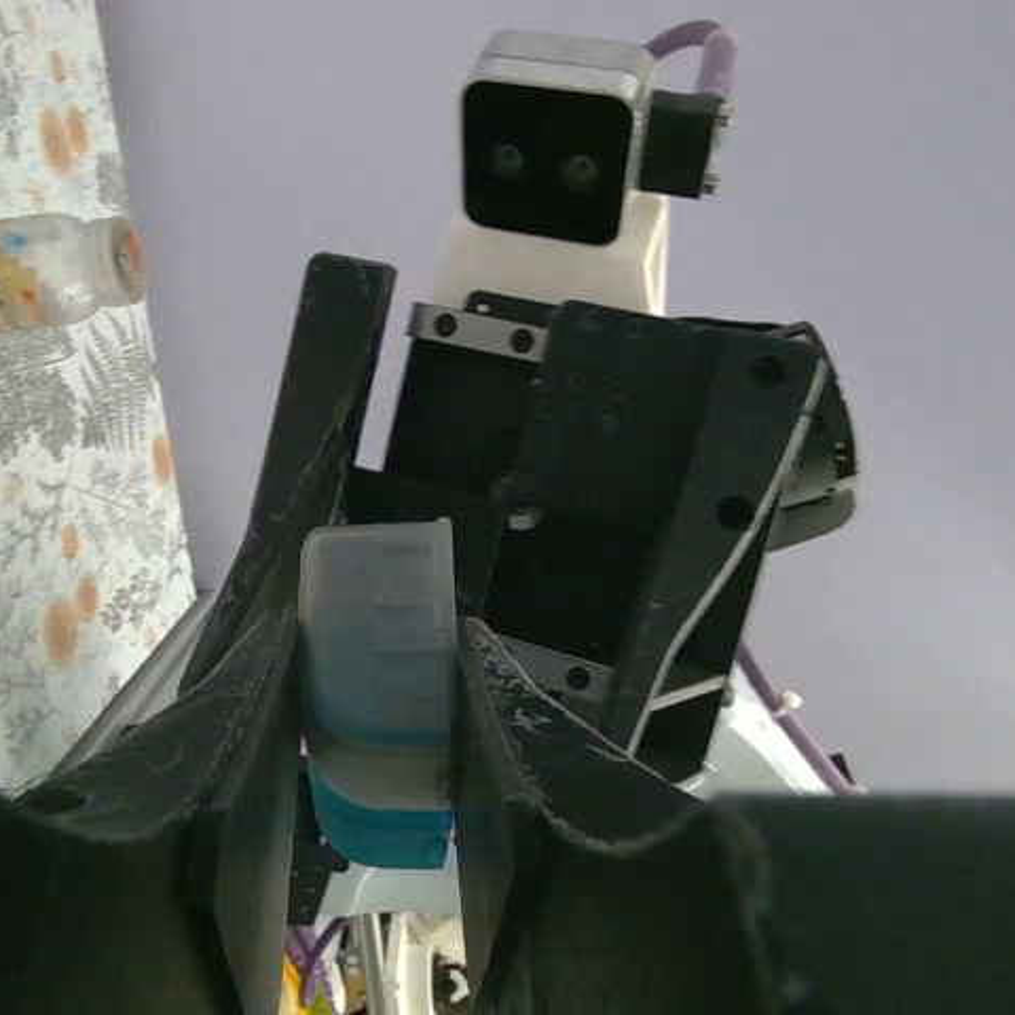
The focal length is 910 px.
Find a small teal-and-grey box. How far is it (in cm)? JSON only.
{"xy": [379, 635], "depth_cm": 12.7}
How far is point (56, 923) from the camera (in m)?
0.045
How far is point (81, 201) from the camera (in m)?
0.597
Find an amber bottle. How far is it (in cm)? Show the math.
Position in the image: (20, 271)
Endpoints: (19, 216), (33, 329)
Size in the image = √((33 − 19)² + (329 − 216)²) = 114 px
Real size ≈ 5.0 cm
Distance from the camera = focal length × real size ÷ size in the image = 910 × 5.0 ÷ 114 = 39.9 cm
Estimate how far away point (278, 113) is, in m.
0.695
